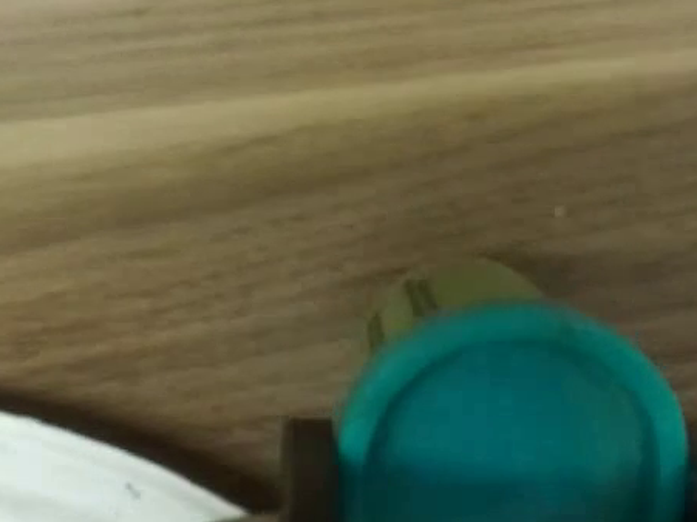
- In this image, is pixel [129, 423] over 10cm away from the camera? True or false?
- true
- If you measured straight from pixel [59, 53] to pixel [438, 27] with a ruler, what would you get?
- 7.0cm
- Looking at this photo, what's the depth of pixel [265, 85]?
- 21.5cm
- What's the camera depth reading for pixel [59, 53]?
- 21.2cm
